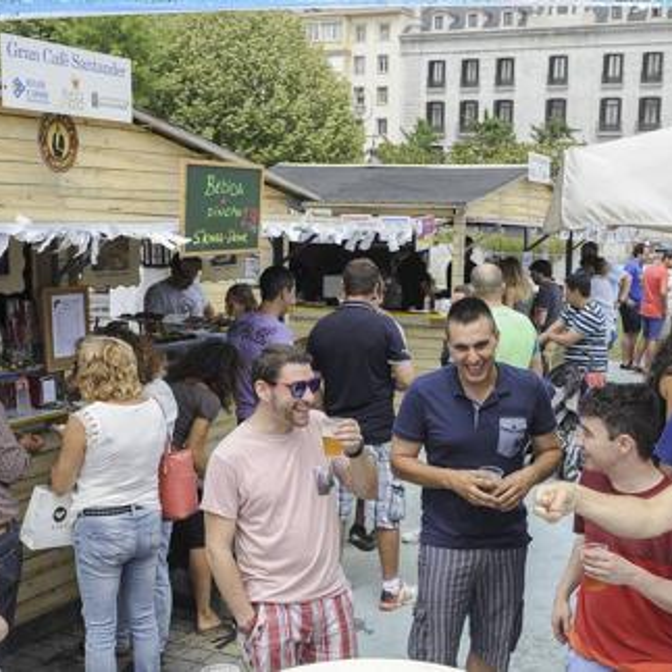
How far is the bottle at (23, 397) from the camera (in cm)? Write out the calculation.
Edges: (21, 376), (25, 414)
True size ≈ 22.9 cm
Size in pixels = √((25 - 21)² + (414 - 376)²) = 38 px
Focal length ≈ 880 px
Distance from the camera = focal length · true size / size in pixels = 880 · 22.9 / 38 = 530.3 cm
